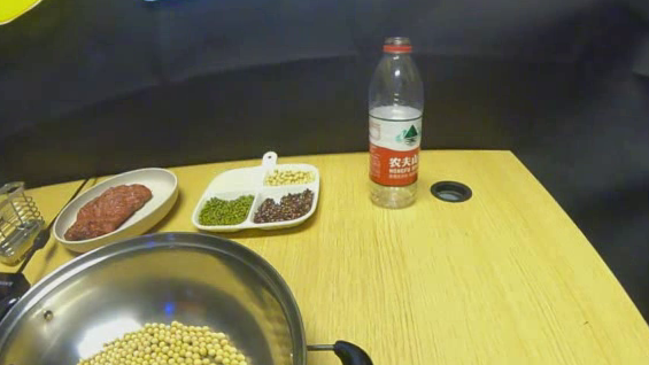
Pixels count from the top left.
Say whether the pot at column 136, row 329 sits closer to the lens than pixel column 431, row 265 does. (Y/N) Y.
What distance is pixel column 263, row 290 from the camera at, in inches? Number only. 10.0
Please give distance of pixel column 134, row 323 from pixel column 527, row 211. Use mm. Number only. 479
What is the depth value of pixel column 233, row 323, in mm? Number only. 269
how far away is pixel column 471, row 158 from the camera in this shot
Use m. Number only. 0.593
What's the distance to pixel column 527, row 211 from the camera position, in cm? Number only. 43.1
